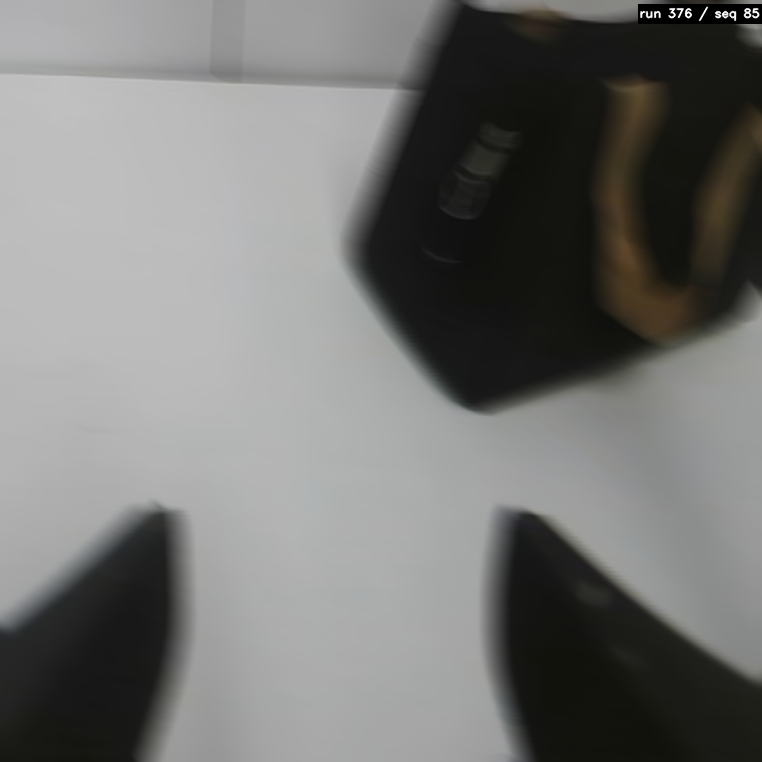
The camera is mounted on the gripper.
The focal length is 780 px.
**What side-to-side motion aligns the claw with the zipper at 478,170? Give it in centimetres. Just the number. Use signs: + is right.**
6.9

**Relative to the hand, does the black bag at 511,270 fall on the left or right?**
right

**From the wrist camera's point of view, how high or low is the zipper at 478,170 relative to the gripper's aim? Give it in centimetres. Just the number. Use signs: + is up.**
2.6

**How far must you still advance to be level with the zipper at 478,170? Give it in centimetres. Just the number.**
28.5

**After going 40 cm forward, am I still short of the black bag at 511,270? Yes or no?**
no

